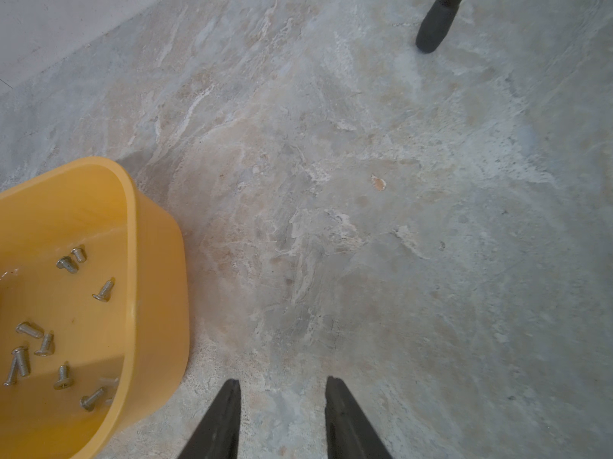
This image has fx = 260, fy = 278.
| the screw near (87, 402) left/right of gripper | left |
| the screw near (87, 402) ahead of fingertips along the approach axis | 2.3 inches |
